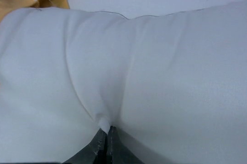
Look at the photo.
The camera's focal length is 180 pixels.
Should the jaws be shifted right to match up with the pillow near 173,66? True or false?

True

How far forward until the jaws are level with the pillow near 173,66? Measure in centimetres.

3.3

